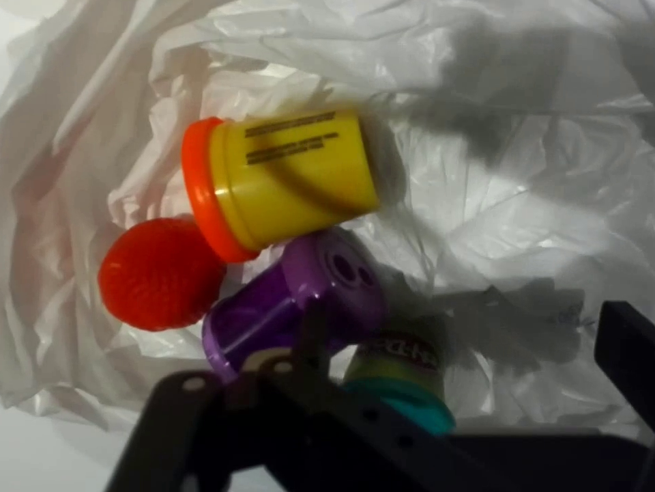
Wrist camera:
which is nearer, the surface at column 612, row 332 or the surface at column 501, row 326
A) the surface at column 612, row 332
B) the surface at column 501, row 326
A)
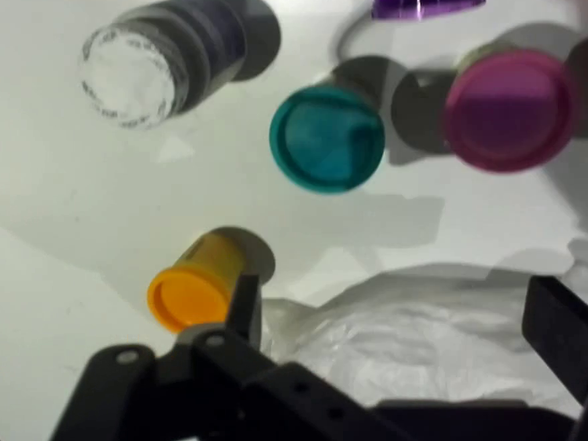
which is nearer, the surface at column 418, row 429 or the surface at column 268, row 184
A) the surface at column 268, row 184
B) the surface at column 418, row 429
B)
